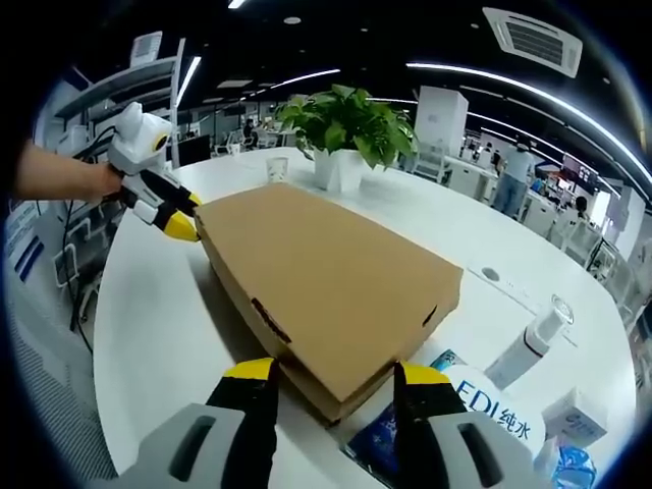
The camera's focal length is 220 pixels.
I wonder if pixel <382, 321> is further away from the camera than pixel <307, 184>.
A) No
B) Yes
A

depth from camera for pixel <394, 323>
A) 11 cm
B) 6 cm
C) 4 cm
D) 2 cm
A

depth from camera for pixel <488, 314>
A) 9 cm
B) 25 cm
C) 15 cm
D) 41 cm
B

